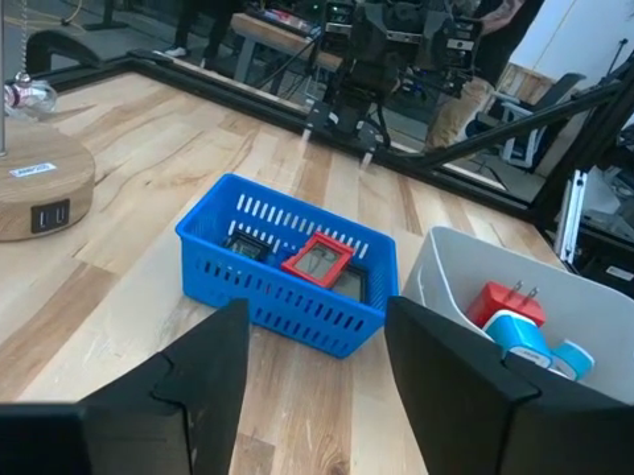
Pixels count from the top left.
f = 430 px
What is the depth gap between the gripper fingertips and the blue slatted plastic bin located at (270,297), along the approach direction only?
Roughly 0.157 meters.
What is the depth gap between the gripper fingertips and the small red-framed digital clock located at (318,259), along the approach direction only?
Roughly 0.201 meters.
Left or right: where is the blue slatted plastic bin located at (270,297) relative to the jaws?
Left.
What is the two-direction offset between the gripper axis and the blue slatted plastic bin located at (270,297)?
0.020 meters to the left; 0.076 meters down.
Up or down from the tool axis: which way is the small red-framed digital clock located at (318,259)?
Down.
